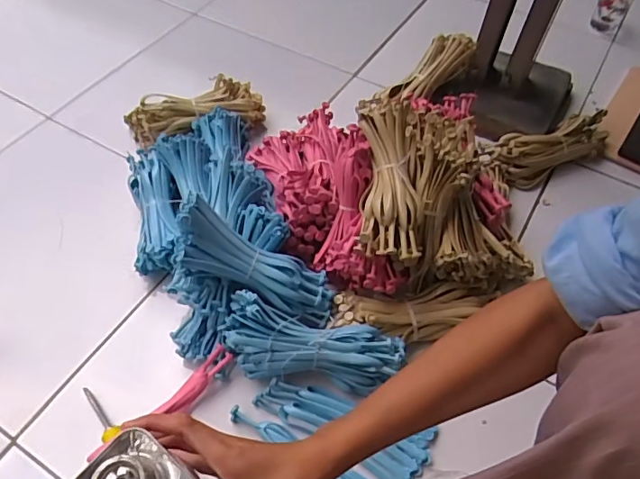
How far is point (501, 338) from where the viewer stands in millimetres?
368

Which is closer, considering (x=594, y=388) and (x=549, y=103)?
(x=594, y=388)

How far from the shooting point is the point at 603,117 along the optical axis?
2.705 feet

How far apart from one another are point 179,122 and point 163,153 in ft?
0.307

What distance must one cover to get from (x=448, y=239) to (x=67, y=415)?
1.630 feet

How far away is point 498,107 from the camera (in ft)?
2.687

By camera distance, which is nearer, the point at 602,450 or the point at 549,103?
the point at 602,450

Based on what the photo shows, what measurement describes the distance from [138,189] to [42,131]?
252 mm

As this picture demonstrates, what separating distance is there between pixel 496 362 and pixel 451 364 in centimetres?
3.2

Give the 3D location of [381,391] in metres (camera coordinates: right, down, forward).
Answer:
(0.048, 0.119, 0.397)

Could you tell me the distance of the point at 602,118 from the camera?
32.18 inches

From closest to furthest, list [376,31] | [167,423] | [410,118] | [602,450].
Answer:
[602,450] < [167,423] < [410,118] < [376,31]

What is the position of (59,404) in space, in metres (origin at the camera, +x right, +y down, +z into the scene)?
(-0.310, 0.196, 0.600)

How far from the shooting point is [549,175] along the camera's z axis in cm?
79.1

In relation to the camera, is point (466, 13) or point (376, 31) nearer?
point (466, 13)

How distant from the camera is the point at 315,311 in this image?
62.3 cm

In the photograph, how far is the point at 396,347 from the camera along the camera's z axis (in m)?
0.599

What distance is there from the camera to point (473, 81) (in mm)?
848

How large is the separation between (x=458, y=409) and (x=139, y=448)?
0.233m

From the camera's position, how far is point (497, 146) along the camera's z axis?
782 millimetres

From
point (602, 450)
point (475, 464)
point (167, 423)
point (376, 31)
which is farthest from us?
point (376, 31)

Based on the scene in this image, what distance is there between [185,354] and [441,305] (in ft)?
1.057

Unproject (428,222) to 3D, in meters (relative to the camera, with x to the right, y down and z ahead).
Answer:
(0.135, -0.021, 0.628)
